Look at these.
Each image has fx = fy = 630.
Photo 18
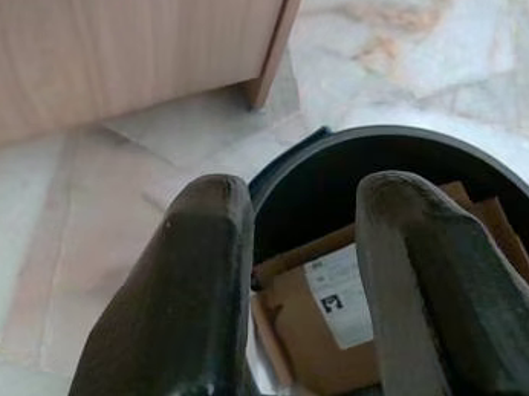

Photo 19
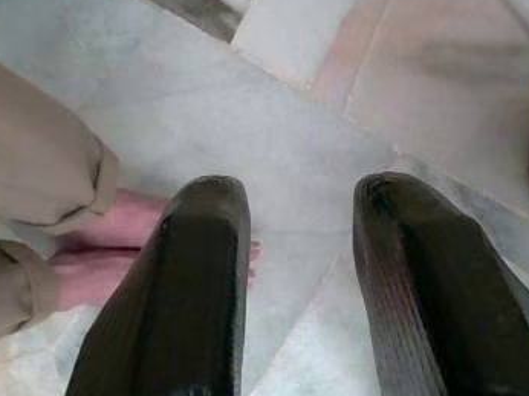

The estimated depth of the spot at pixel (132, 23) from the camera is 74.0 cm.
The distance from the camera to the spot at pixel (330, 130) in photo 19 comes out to 68.8 cm.
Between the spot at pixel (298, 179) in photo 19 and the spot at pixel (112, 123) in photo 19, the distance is 23.3 cm.
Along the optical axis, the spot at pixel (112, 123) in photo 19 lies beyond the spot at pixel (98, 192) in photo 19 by 18.0 cm.
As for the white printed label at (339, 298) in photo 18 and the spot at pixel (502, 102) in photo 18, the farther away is the spot at pixel (502, 102) in photo 18.
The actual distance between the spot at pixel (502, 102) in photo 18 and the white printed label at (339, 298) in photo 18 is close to 45.9 cm.
